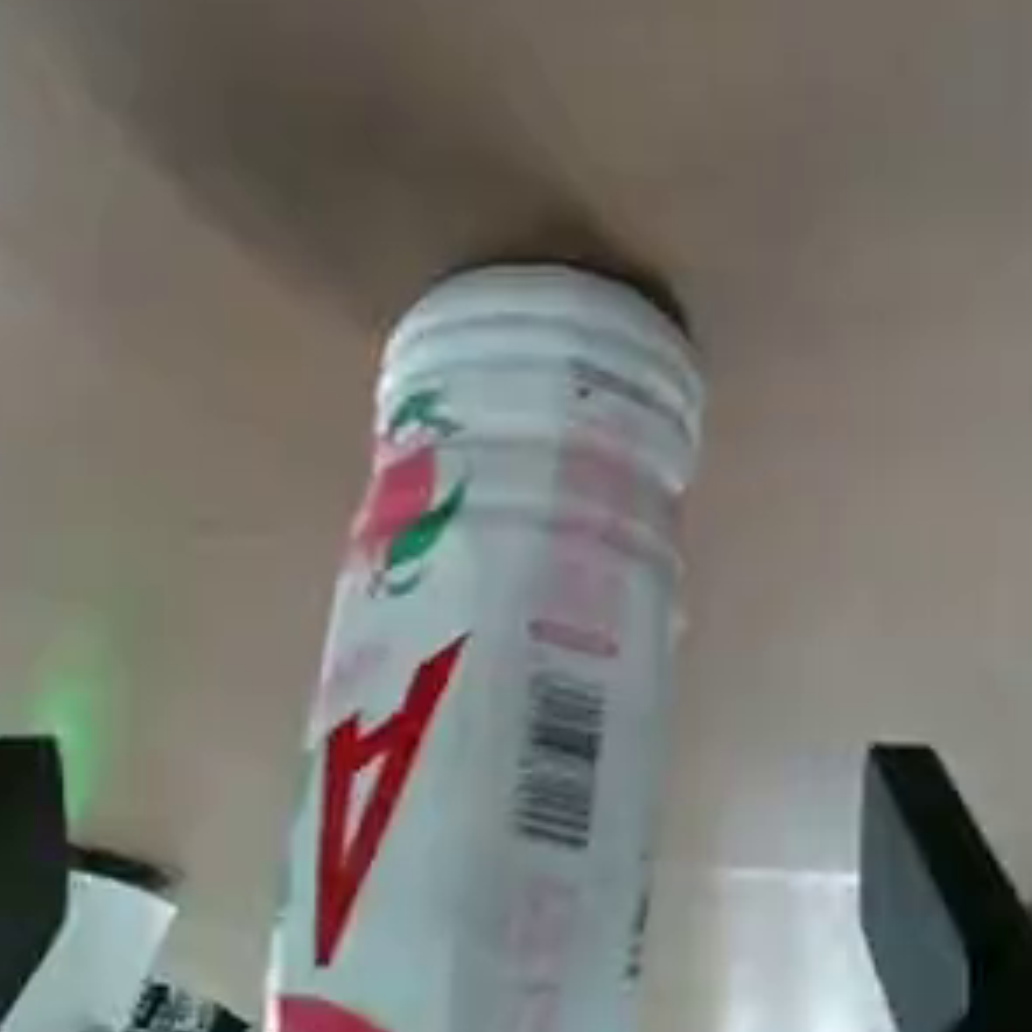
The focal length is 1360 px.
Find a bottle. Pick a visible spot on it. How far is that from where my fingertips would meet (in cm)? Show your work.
Where the fingertips would meet: at (473, 760), depth ≈ 15.6 cm
Bottle: at (488, 652), depth ≈ 22.0 cm
Ahead = object depth - fingertip depth = 22.0 - 15.6 = 6.4 cm
Right of the fingertips ≈ -0.1 cm
Down from the fingertips ≈ 0.3 cm
Distance = sqrt(ahead^2 + right^2 + down^2) = sqrt(6.4^2 + (-0.1)^2 + 0.3^2) = 6.4 cm
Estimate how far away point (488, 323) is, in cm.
25.8
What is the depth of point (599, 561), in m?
0.234
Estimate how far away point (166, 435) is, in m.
0.346
